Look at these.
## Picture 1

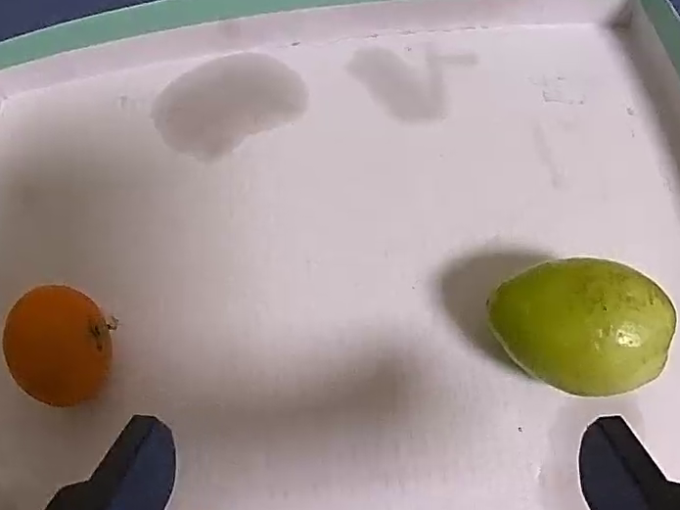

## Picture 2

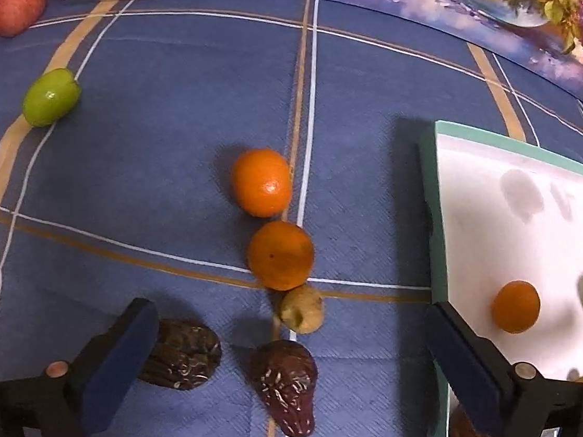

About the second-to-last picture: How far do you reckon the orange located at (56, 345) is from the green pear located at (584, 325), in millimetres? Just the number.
144
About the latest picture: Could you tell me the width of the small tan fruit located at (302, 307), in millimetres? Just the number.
26
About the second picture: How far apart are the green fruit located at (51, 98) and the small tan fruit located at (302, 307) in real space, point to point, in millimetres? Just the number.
224
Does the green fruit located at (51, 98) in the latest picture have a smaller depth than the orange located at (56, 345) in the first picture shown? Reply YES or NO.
NO.
